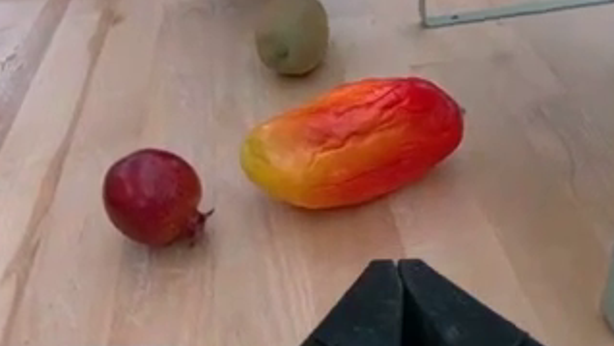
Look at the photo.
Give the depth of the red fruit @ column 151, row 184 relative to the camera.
Roughly 0.305 meters.
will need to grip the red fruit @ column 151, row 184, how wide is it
Roughly 0.047 meters.
